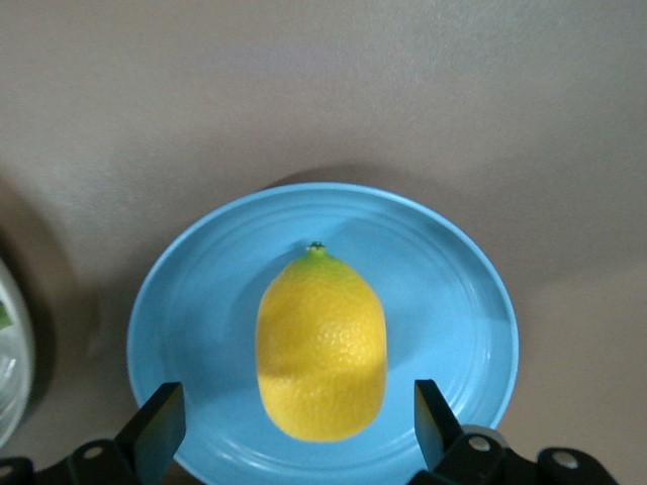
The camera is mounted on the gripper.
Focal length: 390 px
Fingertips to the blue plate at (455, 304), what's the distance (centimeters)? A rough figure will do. Roughly 9 cm.
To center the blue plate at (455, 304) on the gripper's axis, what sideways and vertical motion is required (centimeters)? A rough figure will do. Right 8 cm; up 2 cm.
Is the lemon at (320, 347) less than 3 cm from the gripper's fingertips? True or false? True.
